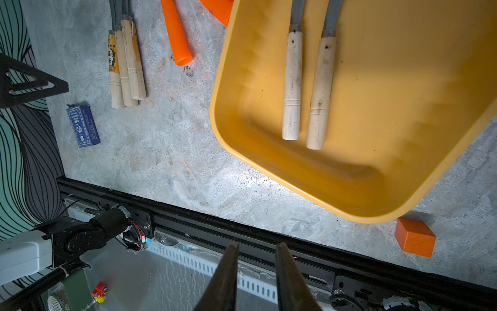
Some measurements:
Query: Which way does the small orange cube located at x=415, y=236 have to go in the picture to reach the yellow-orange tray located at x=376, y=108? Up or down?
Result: up
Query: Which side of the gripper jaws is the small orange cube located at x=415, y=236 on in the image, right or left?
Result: right
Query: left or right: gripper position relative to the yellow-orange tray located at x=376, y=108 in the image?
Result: left
